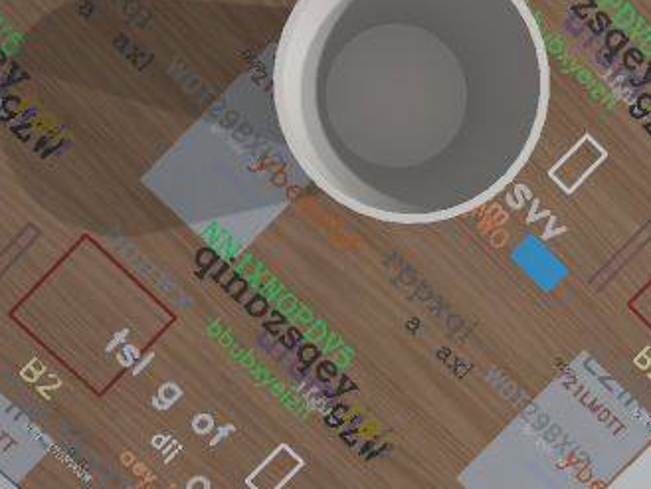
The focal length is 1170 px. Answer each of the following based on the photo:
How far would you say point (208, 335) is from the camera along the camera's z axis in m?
0.47

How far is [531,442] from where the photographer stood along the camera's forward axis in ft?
1.57

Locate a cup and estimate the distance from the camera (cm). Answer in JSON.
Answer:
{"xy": [410, 82], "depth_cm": 46.2}

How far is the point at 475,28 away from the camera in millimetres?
418

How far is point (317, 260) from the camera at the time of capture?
0.47m

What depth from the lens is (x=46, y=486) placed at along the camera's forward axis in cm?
48.0

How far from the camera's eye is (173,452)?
0.48 m

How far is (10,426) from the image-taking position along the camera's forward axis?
47.8cm

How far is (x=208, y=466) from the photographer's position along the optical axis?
479mm
